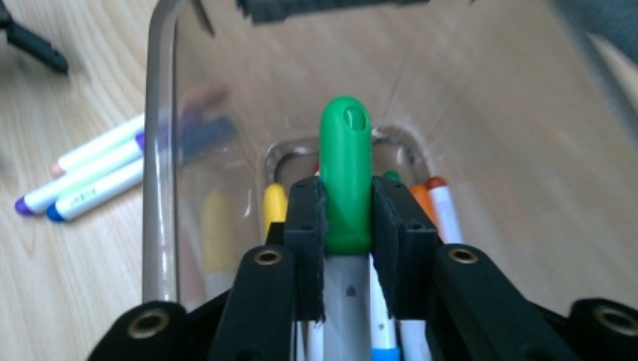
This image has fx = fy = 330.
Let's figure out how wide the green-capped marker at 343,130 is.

about 0.6 inches

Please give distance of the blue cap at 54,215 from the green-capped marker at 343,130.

about 8.5 inches

